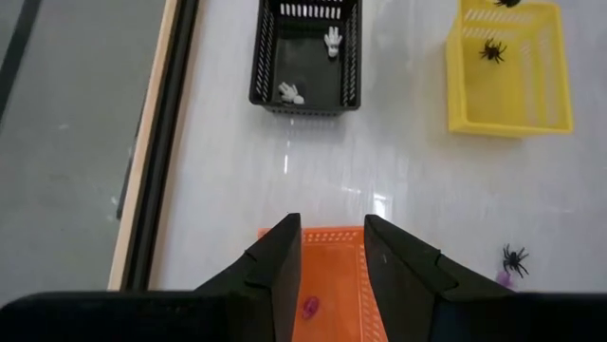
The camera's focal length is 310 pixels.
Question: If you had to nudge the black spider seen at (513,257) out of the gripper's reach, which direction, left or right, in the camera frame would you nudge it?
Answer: Right.

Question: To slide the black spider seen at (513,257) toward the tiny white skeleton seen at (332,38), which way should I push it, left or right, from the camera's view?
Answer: Left.

